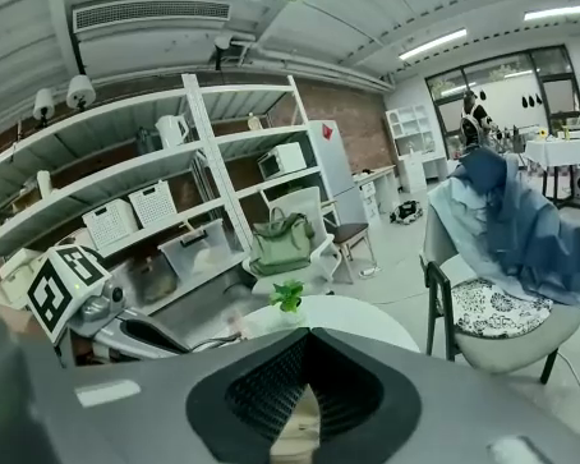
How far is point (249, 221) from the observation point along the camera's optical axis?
2.02 meters

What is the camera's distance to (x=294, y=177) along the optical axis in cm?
168.2

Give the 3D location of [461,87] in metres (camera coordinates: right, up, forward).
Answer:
(3.548, 3.156, 2.592)

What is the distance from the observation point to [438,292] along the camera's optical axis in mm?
462

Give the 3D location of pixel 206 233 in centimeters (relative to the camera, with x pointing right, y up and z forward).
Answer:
(-52.7, -0.7, 118.6)

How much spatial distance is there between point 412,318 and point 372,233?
154.1 centimetres

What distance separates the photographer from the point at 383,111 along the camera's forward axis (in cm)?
391.4

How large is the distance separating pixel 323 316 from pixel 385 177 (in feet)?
9.71

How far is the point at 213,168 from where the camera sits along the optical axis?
4.228 feet

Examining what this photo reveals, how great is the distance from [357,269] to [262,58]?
2617 mm

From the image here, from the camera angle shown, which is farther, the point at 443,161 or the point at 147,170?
the point at 443,161

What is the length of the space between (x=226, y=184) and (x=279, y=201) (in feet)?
1.28

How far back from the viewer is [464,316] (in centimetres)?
38.4

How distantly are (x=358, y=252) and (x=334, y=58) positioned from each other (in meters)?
3.35

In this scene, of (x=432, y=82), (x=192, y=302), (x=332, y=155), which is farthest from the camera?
(x=432, y=82)

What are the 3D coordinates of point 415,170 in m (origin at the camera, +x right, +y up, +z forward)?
(2.593, 1.306, 3.430)

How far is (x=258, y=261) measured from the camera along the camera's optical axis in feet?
4.09

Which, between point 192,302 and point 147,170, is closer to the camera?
point 147,170

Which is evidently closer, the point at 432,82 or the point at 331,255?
the point at 331,255

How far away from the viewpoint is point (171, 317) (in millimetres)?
1581

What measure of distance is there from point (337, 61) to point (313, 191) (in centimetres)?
334.7

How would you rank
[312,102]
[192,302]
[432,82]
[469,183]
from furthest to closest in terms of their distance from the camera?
[432,82]
[312,102]
[192,302]
[469,183]

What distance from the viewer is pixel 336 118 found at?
296.8 centimetres
